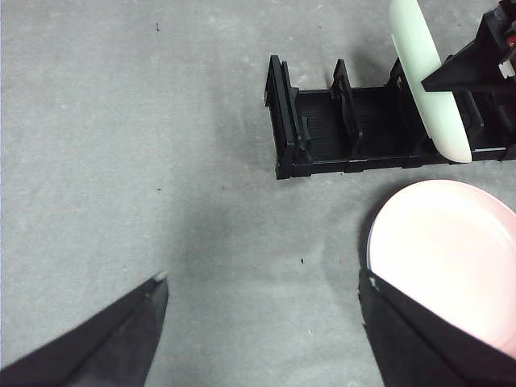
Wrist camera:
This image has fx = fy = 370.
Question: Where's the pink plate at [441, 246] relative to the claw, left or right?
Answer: right

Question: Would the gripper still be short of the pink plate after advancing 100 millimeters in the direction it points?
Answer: Yep

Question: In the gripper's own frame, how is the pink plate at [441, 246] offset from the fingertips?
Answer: 201 millimeters to the right, 132 millimeters down, 268 millimeters forward

